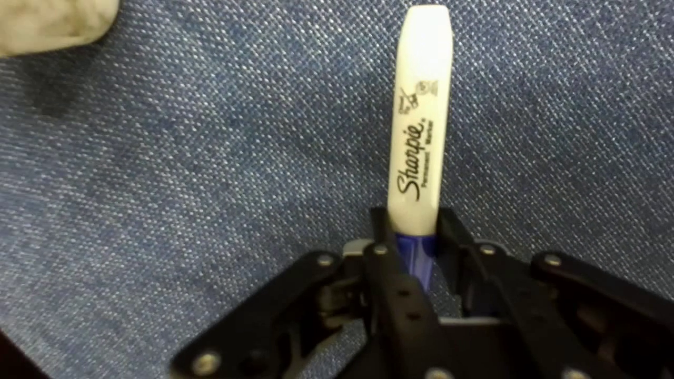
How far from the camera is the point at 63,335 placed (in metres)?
0.288

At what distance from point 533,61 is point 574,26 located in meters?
0.022

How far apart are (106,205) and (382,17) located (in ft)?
0.656

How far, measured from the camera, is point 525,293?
0.319ft

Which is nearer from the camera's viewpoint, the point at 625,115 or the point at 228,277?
the point at 625,115

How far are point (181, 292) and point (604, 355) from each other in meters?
0.238

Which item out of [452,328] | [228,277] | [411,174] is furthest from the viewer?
[228,277]

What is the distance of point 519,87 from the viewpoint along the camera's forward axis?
0.192 meters

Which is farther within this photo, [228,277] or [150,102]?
[228,277]

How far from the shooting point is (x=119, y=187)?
237 mm

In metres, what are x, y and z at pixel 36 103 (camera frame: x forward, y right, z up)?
(0.225, -0.176, 0.050)

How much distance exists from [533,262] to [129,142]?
0.713 ft

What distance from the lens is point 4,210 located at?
255 millimetres

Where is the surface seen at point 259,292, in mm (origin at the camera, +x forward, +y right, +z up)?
(104, -22, -28)

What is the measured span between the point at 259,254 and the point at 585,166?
19.1 centimetres

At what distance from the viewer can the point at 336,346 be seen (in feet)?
0.875

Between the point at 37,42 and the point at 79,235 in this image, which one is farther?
the point at 79,235

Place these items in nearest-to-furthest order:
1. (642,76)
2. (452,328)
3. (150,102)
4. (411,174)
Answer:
(452,328) → (411,174) → (642,76) → (150,102)

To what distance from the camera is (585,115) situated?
0.193m

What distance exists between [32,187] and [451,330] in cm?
27.1

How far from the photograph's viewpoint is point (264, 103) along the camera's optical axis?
0.209 m

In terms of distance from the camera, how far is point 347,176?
8.62 inches

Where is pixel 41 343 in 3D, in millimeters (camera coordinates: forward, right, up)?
(294, -227, -117)
